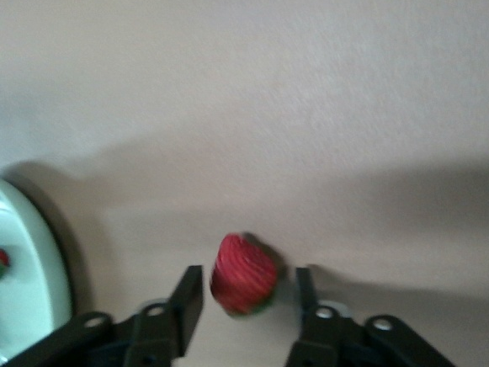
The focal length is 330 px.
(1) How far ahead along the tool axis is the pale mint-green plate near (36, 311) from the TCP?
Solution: Counting only the direction the gripper points, the pale mint-green plate is ahead of the jaw tips by 8.2 cm.
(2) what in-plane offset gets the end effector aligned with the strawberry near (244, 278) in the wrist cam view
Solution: The alignment correction needed for the strawberry near (244, 278) in the gripper frame is 0.2 cm left and 1.1 cm up.
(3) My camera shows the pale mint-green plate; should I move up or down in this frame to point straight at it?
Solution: To be aimed dead at the pale mint-green plate, I should move in my camera view down.
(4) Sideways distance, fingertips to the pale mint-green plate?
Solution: The side-to-side move that centers the gripper on the pale mint-green plate is 17.1 cm left.
